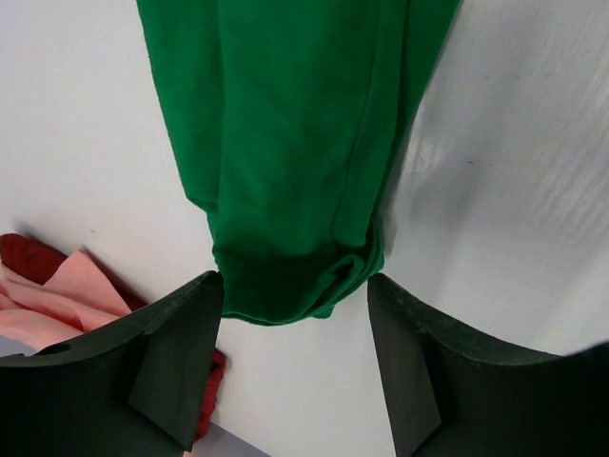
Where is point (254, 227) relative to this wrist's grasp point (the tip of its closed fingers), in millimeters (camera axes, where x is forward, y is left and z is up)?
(22, 18, 19)

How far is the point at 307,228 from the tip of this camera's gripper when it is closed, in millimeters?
23

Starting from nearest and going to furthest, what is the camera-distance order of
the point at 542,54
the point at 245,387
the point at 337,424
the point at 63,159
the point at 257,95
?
the point at 542,54
the point at 257,95
the point at 63,159
the point at 337,424
the point at 245,387

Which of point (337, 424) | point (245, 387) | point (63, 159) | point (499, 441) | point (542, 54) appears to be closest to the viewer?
point (499, 441)

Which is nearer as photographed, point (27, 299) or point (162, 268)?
point (162, 268)

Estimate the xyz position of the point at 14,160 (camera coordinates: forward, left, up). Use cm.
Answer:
(30.4, 24.2, 6.1)

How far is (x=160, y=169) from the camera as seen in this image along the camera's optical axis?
0.745ft

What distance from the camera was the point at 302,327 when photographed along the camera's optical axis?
0.831 ft

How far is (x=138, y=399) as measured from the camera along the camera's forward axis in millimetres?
73

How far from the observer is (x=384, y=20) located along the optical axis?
11.0 cm

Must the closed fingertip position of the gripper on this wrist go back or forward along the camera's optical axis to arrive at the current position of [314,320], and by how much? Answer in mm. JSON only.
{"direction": "forward", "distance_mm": 93}

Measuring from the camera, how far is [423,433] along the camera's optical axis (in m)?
0.073

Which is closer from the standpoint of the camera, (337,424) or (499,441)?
(499,441)

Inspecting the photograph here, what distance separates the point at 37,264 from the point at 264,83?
336 mm

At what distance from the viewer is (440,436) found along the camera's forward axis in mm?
68

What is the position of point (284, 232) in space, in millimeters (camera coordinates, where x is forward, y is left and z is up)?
(167, 10, 1)

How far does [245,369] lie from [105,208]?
0.179 meters

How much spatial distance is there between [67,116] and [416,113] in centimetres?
22.3

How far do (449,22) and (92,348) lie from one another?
12.9 centimetres

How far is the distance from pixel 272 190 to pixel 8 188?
0.322 meters

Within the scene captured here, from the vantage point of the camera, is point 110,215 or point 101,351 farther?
point 110,215

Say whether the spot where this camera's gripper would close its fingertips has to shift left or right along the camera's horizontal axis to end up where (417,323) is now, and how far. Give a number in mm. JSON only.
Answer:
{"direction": "right", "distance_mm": 32}

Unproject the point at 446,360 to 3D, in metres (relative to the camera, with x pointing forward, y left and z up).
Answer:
(0.060, -0.022, -0.020)

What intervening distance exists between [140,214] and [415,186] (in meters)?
0.198

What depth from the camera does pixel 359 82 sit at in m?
0.120

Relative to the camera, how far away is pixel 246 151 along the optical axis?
0.154 meters

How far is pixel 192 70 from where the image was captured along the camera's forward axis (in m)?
0.150
